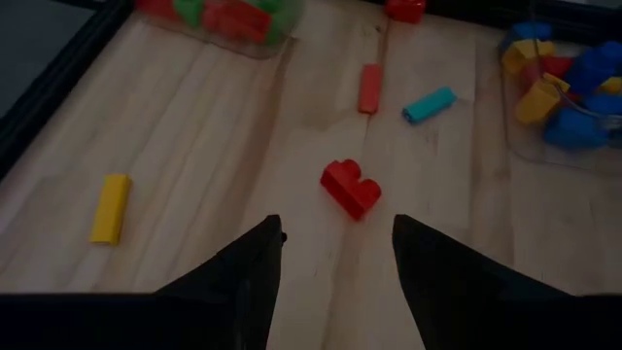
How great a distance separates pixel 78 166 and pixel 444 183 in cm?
43.1

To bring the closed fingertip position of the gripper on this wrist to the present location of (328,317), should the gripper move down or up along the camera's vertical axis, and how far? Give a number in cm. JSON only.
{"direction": "down", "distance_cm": 11.7}

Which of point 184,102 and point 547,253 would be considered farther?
point 184,102

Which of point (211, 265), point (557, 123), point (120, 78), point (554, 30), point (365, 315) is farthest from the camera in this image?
point (554, 30)

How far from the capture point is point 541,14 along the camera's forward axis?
496mm

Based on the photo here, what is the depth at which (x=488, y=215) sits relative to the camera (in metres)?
0.360

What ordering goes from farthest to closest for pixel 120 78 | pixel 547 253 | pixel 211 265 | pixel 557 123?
pixel 120 78
pixel 557 123
pixel 547 253
pixel 211 265

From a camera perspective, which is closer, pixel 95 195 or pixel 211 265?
pixel 211 265

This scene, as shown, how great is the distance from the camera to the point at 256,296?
0.074m

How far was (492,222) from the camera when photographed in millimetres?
356

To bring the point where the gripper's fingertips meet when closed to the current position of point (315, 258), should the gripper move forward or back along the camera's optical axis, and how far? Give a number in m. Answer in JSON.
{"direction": "forward", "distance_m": 0.219}

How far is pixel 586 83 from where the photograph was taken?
37.8 centimetres

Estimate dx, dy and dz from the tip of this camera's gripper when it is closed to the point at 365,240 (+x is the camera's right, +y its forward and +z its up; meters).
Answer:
(0.047, 0.231, -0.049)

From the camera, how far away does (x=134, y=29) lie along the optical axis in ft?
1.519

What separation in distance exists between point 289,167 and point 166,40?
0.277m

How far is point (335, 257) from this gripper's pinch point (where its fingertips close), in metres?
0.231

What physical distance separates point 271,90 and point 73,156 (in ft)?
0.824

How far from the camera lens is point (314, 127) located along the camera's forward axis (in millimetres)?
401

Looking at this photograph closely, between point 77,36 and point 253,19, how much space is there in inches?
9.84

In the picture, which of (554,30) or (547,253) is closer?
(547,253)

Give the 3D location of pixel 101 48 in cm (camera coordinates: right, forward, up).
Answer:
(-29.9, 44.0, 18.3)

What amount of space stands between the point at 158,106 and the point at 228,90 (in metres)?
0.091

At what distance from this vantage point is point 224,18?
426 millimetres

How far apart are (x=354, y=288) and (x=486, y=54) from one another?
403 millimetres

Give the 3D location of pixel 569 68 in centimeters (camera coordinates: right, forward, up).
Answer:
(32.9, 40.0, 14.0)

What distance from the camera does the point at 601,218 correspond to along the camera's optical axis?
14.35 inches

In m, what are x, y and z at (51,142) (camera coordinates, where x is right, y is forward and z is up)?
(-0.314, 0.374, 0.042)
